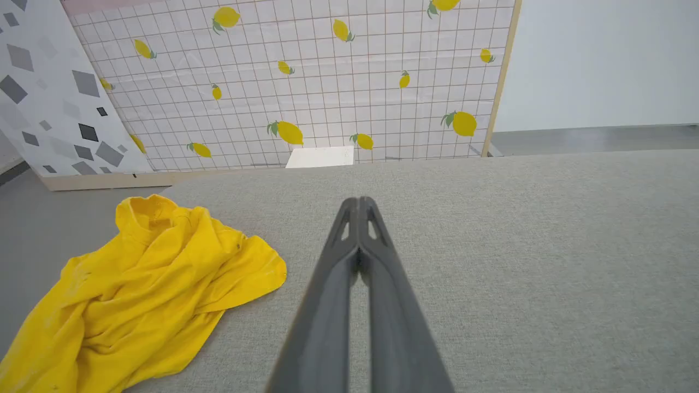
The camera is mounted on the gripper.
Euclidean distance the garment located at (x=142, y=295) to the spot at pixel (x=228, y=130) (millimetres)	832
estimated 3D distance, the spot at pixel (x=473, y=315) to the spot at pixel (x=238, y=202) (millimetres)	314
which nearer the spot at pixel (x=473, y=315) or the spot at pixel (x=228, y=130)	spot at pixel (x=473, y=315)
measured depth of the garment located at (x=142, y=295) (millimetres)	192
farther object (the spot at pixel (x=238, y=202) | the spot at pixel (x=495, y=135))	spot at pixel (x=495, y=135)
the spot at pixel (x=130, y=371) or the spot at pixel (x=284, y=210) farther away	spot at pixel (x=284, y=210)
the spot at pixel (x=238, y=154) range from camera (millimetres)	988
